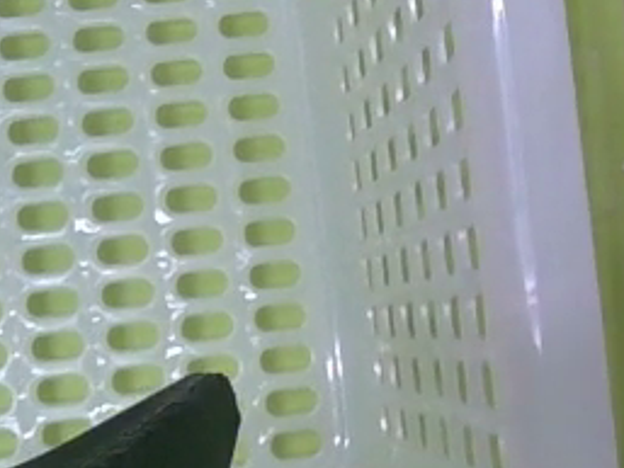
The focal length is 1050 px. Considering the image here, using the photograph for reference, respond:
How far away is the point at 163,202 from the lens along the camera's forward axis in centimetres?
24.6

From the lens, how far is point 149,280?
24.6cm

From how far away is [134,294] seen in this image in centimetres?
24.7

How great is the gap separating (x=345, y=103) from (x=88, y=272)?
68 millimetres

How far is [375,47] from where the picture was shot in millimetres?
206

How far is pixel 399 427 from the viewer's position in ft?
0.73

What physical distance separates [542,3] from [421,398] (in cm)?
8.8

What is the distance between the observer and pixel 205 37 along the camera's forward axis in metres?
0.25

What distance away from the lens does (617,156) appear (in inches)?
6.35

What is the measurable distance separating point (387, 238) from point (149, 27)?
77 mm

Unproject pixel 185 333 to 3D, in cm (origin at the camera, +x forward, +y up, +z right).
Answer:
(24.5, -2.2, -2.6)

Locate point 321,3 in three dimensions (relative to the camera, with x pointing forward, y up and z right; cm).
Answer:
(24.0, 5.2, 0.3)

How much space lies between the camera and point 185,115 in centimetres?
24.6

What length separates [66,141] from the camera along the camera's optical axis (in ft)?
0.82

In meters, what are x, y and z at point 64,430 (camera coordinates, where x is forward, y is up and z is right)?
(0.247, -0.043, -0.052)
